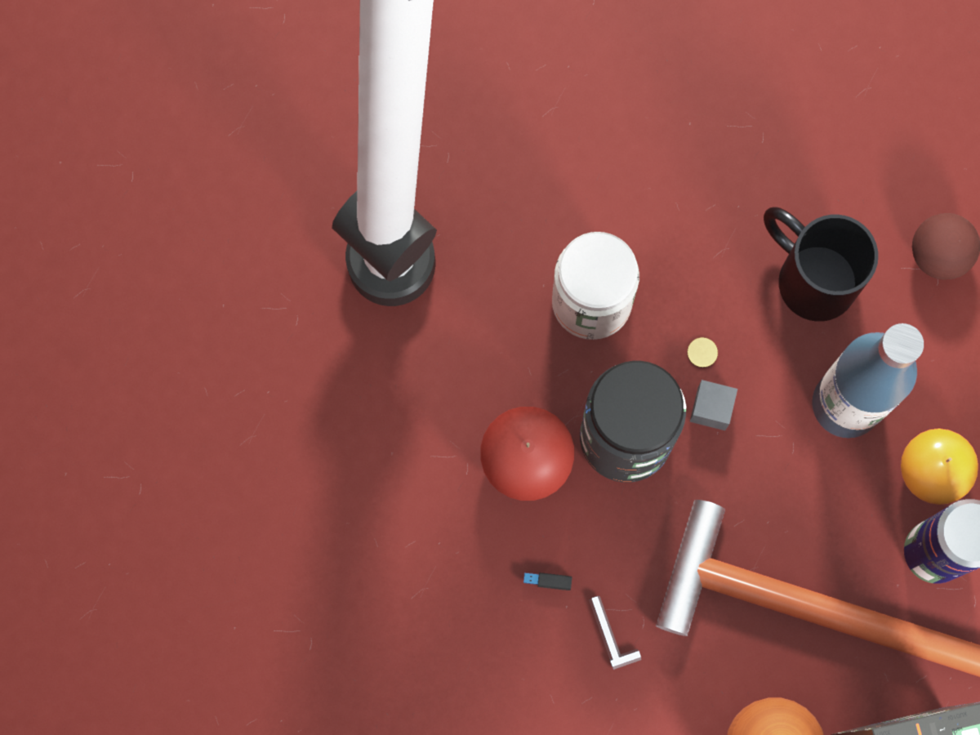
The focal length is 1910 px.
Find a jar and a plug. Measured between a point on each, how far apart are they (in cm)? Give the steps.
Jar: at (631, 420), depth ≈ 147.6 cm
Plug: at (549, 581), depth ≈ 158.1 cm
Offset in the image plane ≈ 14.9 cm
Depth offset = 158.1 − 147.6 = 10.5 cm
Total distance = √(offset in the image plane² + depth offset²) = √(14.9² + 10.5²) = 18.2 cm
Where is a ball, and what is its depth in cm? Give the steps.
Pixel: (946, 246)
Edge pixels: (946, 213), (946, 278)
Size in pixels = 278 − 213 = 65 px
Actual size ≈ 5.5 cm
Distance from the camera = focal length × actual size / size in pixels = 1910 × 5.5 / 65 = 161.6 cm
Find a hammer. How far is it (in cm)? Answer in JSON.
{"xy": [791, 600], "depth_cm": 156.4}
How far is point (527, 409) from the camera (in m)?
1.568
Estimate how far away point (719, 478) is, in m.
1.612
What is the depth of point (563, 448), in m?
1.556
